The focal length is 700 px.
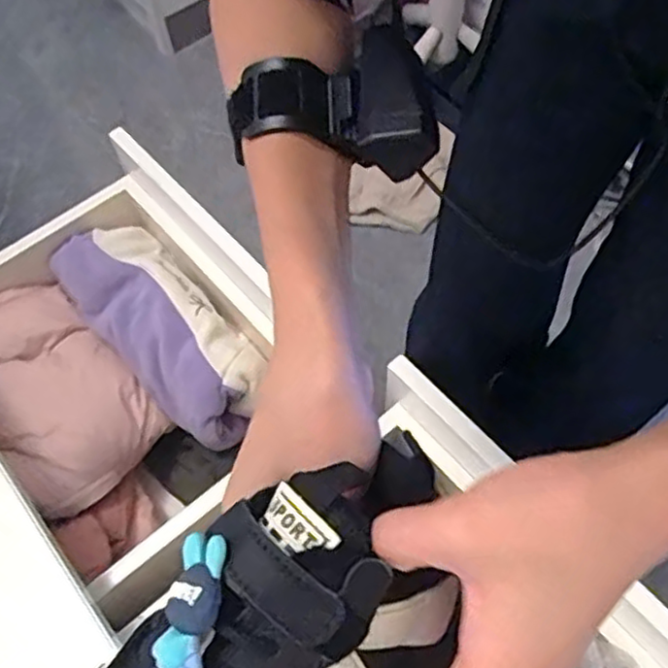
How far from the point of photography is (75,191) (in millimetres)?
1428

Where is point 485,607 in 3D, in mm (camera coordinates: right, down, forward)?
(47, 85, 218)

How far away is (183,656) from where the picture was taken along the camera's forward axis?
0.213 meters

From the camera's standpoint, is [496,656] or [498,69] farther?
[498,69]

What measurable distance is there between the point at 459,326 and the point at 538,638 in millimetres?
470

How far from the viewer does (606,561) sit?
215 millimetres

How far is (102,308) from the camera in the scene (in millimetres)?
905

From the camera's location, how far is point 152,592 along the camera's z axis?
26.90 inches

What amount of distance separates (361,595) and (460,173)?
40.3 cm

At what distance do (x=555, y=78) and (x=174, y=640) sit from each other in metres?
0.437

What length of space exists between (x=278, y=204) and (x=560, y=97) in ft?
0.964

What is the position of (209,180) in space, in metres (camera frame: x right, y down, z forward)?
(-0.243, -0.299, 1.365)

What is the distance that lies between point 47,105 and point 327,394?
1.481 metres

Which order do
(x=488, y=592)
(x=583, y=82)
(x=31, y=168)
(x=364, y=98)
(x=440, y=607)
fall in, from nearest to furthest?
(x=488, y=592), (x=440, y=607), (x=364, y=98), (x=583, y=82), (x=31, y=168)

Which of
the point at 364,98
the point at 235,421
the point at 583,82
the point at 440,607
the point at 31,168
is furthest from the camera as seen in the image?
the point at 31,168

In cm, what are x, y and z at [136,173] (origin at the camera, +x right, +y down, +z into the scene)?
(-26.4, -21.4, 93.6)

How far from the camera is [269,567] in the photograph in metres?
0.225

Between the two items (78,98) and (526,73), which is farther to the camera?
(78,98)

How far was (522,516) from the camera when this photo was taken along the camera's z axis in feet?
0.695

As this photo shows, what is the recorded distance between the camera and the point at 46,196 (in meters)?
1.395

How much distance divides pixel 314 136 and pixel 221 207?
106.1 centimetres

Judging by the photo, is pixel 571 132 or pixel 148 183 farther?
pixel 148 183

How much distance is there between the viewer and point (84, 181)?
144.6 cm
